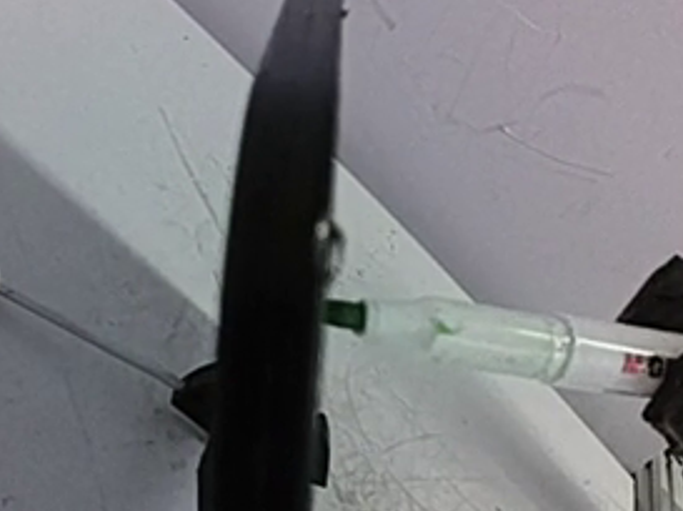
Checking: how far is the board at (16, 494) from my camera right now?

It's about 10.0 inches away.

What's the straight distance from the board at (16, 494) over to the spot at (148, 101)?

Estimated: 12.9 inches.

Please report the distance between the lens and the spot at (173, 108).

Roughly 21.6 inches.

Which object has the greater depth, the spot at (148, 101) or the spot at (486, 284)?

The spot at (486, 284) is the more distant one.

